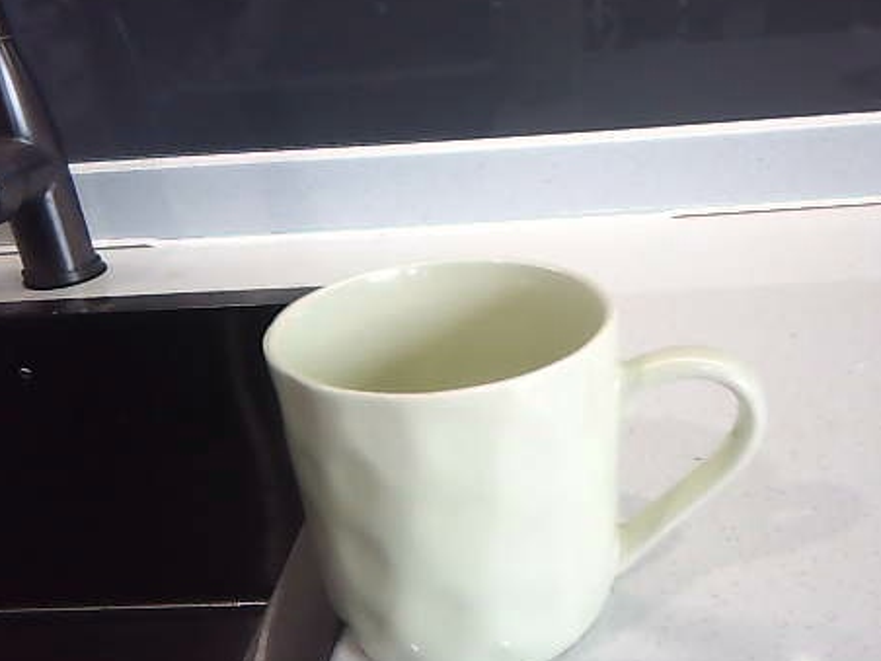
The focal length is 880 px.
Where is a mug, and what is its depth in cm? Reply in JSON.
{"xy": [453, 490], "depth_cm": 20.5}
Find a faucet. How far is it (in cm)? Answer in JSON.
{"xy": [14, 158], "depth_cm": 49.9}
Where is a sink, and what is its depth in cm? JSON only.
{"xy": [71, 470], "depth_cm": 51.3}
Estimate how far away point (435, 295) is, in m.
0.265
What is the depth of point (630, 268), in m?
0.512
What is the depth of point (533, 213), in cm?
59.3
